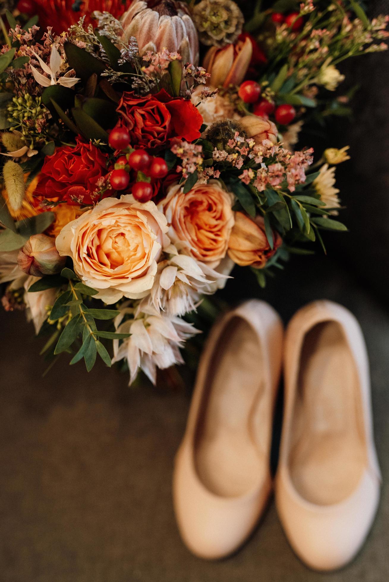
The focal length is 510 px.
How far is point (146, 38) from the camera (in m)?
0.299
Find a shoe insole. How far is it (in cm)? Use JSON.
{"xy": [326, 420], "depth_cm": 49.7}
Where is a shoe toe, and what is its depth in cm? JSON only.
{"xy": [329, 526], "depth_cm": 44.7}
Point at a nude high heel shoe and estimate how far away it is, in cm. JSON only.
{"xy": [327, 438], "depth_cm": 49.3}
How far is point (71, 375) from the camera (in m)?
0.545
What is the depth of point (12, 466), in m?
0.521
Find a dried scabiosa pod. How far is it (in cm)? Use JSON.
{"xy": [225, 133], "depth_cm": 30.7}
